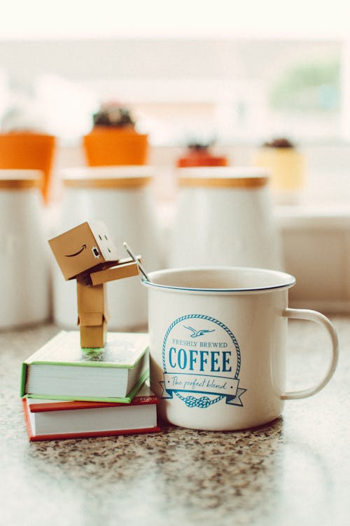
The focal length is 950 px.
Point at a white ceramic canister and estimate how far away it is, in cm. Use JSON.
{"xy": [121, 224], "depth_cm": 87.4}
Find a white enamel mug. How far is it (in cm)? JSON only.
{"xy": [223, 345], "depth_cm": 58.8}
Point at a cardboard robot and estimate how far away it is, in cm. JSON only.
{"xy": [91, 274], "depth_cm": 62.6}
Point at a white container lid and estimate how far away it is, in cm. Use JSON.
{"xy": [223, 177], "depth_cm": 86.3}
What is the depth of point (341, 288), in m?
0.999
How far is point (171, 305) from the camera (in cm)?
59.6
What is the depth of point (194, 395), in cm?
59.5
